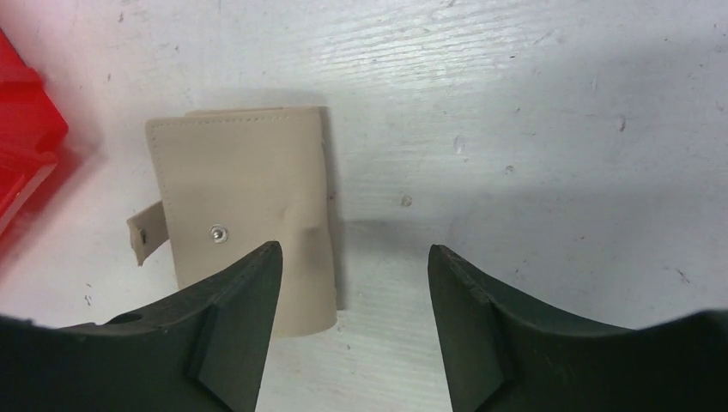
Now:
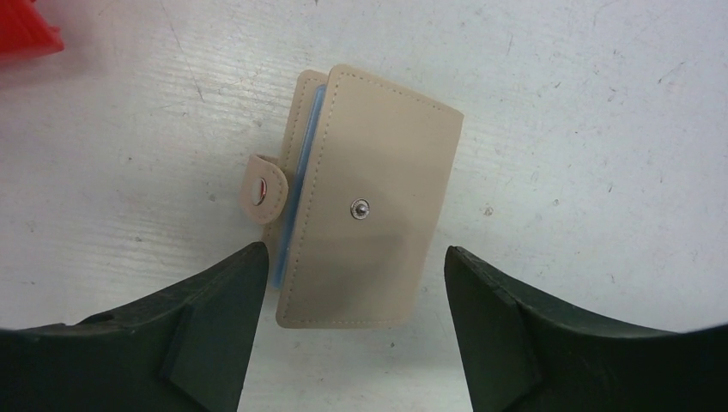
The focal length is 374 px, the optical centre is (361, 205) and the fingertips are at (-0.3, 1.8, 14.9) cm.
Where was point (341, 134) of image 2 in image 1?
[175, 176]
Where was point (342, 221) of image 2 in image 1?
[207, 247]
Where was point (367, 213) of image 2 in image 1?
[224, 236]
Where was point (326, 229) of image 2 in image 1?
[195, 257]
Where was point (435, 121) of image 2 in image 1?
[260, 133]
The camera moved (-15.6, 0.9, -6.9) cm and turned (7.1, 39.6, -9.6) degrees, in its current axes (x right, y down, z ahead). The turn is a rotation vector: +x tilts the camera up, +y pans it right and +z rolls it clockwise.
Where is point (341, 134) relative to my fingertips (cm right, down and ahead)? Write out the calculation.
Same point in image 1: (175, 176)
Lens distortion: small
Without the rotation = (175, 176) rotated by (-7.1, -39.6, 9.6) degrees = (-448, 113)
Parallax in x = -448 - 341 = -789 px
Pixels from centre = -448 - 361 = -809 px
Depth = (focal length · move right - pixels from centre · move ahead) / parallax = (374 · (-15.6) - (-809) · (-6.9)) / (-789) = (-5834.4 - 5582.1) / (-789) = -11416.5 / (-789) = 14.5 cm
Right of the camera = (x - centre x) · depth / focal length = (341 - 361) · 14.5 / 374 = -0.8 cm
Down from the camera = (y - centre y) · depth / focal length = (134 - 205) · 14.5 / 374 = -2.8 cm
From the fingertips = (right, down, depth) - fingertips = (-0.8, -2.8, 14.5) - (-0.3, 1.8, 14.9) = (-0.5, -4.6, -0.4) cm
Between the fingers? no
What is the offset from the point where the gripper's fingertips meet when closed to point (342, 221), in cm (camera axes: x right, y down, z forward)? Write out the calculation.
Same point in image 1: (207, 247)
Lens distortion: small
Without the rotation = (207, 247) rotated by (-7.1, -39.6, 9.6) degrees = (-379, 272)
Parallax in x = -379 - 342 = -721 px
Pixels from centre = -379 - 361 = -740 px
Depth = (focal length · move right - pixels from centre · move ahead) / parallax = (374 · (-15.6) - (-740) · (-6.9)) / (-721) = (-5834.4 - 5106) / (-721) = -10940.4 / (-721) = 15.2 cm
Right of the camera = (x - centre x) · depth / focal length = (342 - 361) · 15.2 / 374 = -0.8 cm
Down from the camera = (y - centre y) · depth / focal length = (221 - 205) · 15.2 / 374 = 0.7 cm
From the fingertips = (right, down, depth) - fingertips = (-0.8, 0.7, 15.2) - (-0.3, 1.8, 14.9) = (-0.5, -1.1, 0.3) cm
Between the fingers? maybe
